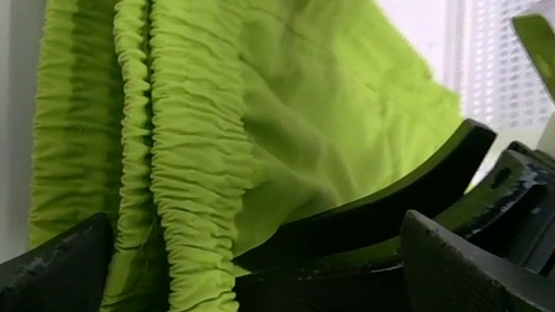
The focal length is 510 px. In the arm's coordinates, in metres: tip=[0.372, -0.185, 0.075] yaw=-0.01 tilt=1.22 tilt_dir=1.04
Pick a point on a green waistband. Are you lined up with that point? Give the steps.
Green waistband: pixel (185, 148)
Going straight down, the gripper lands at: (229, 218)
Gap right in the picture ≈ -0.014 m
Gap up in the picture ≈ 0.021 m
Picture right, in the arm's axes = (cos(yaw), sin(yaw)) = (cos(-0.01), sin(-0.01)) = (1.000, -0.010)
Picture up, in the arm's axes = (-sin(yaw), cos(yaw)) = (0.010, 1.000)
Move = gap right * picture right + gap up * picture up = -0.014 * (1.000, -0.010) + 0.021 * (0.010, 1.000) = (-0.014, 0.021) m
New position = tip + move = (0.372, -0.185) + (-0.014, 0.021) = (0.358, -0.164) m
Length of the move = sqrt((-0.014)^2 + 0.021^2) = 0.025 m
Lined up (within 0.02 m)? 0.025 >= 0.02, so no
